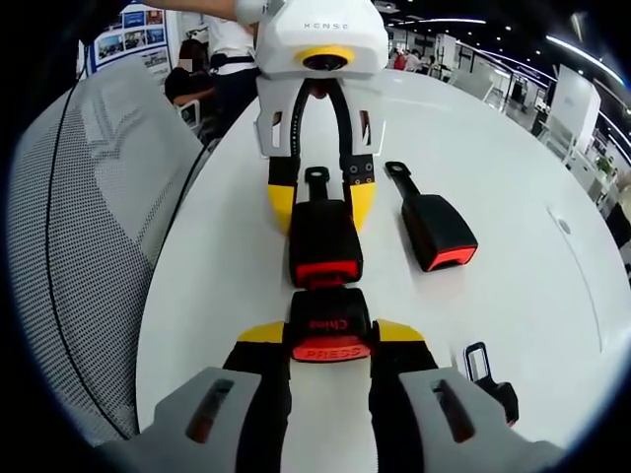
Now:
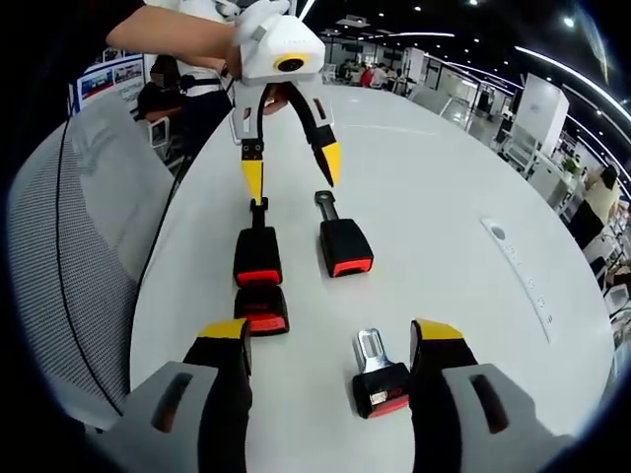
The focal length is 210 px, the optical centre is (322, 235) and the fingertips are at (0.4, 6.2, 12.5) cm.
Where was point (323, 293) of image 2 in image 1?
[414, 292]
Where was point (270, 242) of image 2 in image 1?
[344, 220]
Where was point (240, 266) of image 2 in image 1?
[299, 255]
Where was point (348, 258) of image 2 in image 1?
[449, 247]
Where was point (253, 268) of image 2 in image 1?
[323, 258]
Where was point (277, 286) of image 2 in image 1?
[354, 286]
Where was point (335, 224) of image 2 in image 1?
[422, 200]
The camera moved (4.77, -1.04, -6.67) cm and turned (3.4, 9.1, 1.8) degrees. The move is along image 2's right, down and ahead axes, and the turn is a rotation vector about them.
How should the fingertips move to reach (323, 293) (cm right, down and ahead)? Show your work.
In image 1: (414, 292)
Lens distortion: too large to triangulate
Depth ≈ 21.7 cm
Right of the camera = (x - centre x) * depth / focal length = (323 - 322) * 21.7 / 210 = 0.1 cm
Down from the camera = (y - centre y) * depth / focal length = (293 - 235) * 21.7 / 210 = 6.0 cm
From the fingertips = (right, down, depth) - fingertips = (0.1, 6.0, 21.7) - (0.4, 6.2, 12.5) = (-0.3, -0.2, 9.2) cm
Between the fingers? no
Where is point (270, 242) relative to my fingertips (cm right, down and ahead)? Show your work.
In image 1: (344, 220)
Lens distortion: small
Without the rotation = (344, 220) rotated by (-3.4, -9.1, -1.8) degrees = (310, 232)
Disparity in x = 310 - 270 = 40 px
Pixels from centre = 310 - 322 = -12 px
Depth = (focal length * move right - pixels from centre * move ahead) / disparity = (210 * 4.77 - (-12) * (-6.67)) / 40 = (1001.7 - 80.04) / 40 = 921.66 / 40 = 23.0 cm
Right of the camera = (x - centre x) * depth / focal length = (270 - 322) * 23.0 / 210 = -5.7 cm
Down from the camera = (y - centre y) * depth / focal length = (242 - 235) * 23.0 / 210 = 0.8 cm
From the fingertips = (right, down, depth) - fingertips = (-5.7, 0.8, 23.0) - (0.4, 6.2, 12.5) = (-6.1, -5.4, 10.5) cm
Between the fingers? no
